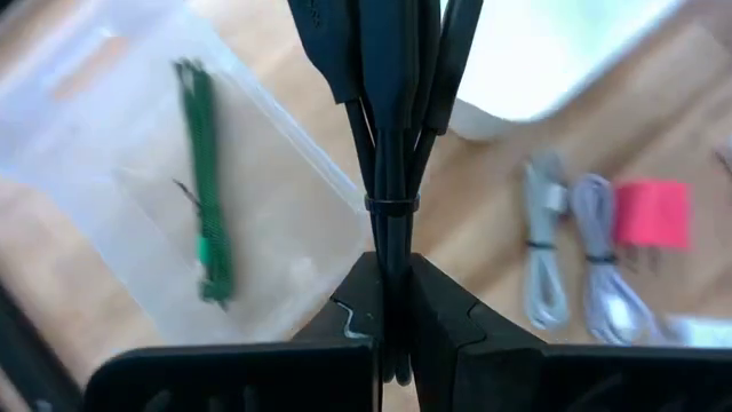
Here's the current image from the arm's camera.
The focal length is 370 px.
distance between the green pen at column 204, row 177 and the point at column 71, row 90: 132 millimetres.
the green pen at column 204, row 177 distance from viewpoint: 269 millimetres.
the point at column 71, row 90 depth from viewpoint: 285 millimetres.
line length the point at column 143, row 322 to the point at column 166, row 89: 174 millimetres.
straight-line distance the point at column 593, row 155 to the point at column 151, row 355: 287 millimetres.
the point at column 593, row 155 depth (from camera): 255 millimetres.
